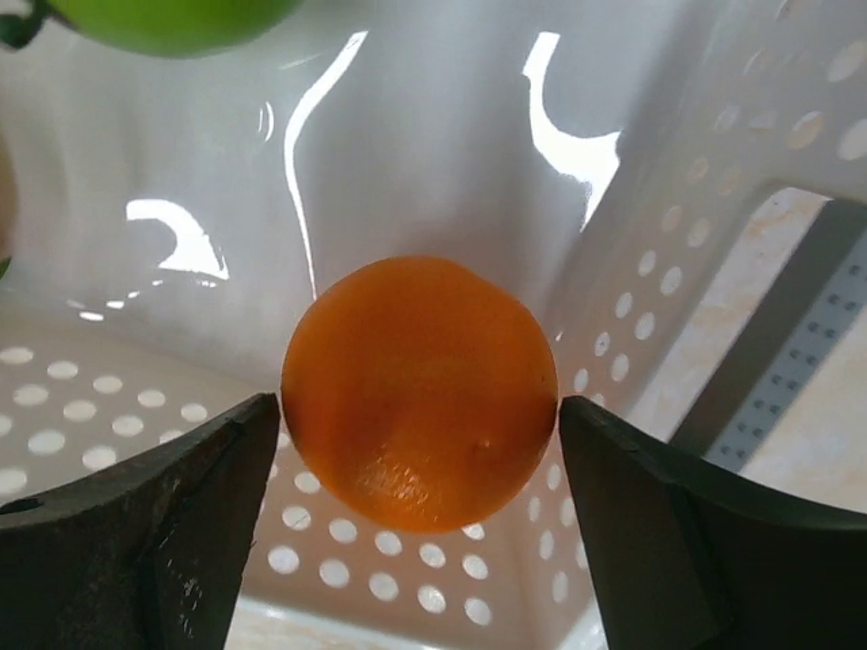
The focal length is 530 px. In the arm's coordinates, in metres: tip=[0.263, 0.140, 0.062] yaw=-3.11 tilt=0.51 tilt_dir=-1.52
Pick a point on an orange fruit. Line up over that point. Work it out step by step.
Orange fruit: pixel (420, 392)
Spot straight below the gripper: (420, 401)
Gap right in the image ≈ 0.000 m
Gap up in the image ≈ 0.015 m
Image right, in the arm's axes = (cos(yaw), sin(yaw)) = (cos(-3.11), sin(-3.11)) = (-1.000, -0.032)
Image up, in the arm's axes = (-sin(yaw), cos(yaw)) = (0.032, -1.000)
Move = gap right · image right + gap up · image up = 0.000 · (-1.000, -0.032) + 0.015 · (0.032, -1.000) = (0.000, -0.015) m
New position = tip + move = (0.263, 0.140) + (0.000, -0.015) = (0.263, 0.125) m
Distance to move = √(0.000² + (-0.015)²) = 0.015 m
Already lined up (within 0.02 m)? 0.015 < 0.02, so yes
